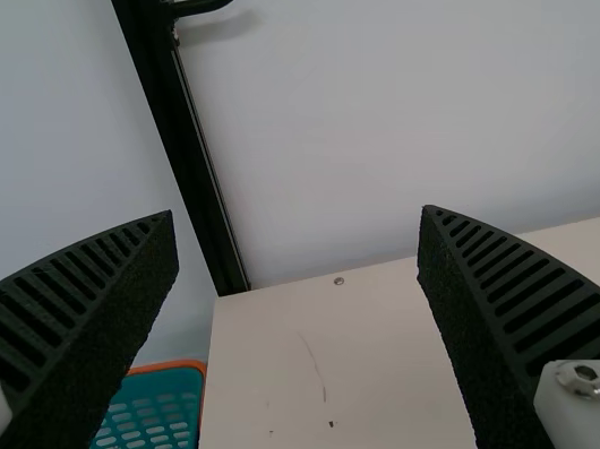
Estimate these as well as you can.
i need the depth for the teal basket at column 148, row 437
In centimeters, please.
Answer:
62.2 cm from the camera.
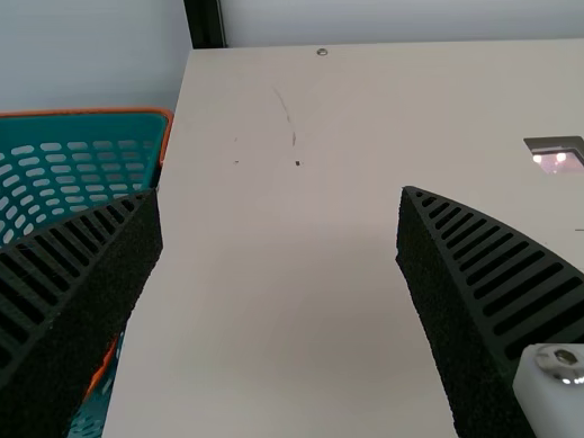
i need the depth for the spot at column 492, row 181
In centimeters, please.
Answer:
40.2 cm from the camera.
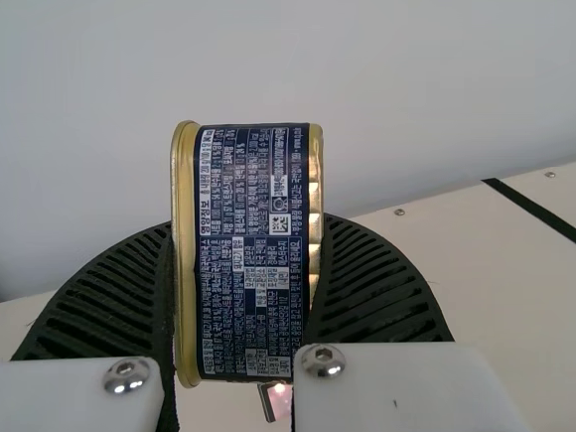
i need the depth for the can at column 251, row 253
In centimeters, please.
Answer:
11.3 cm from the camera.
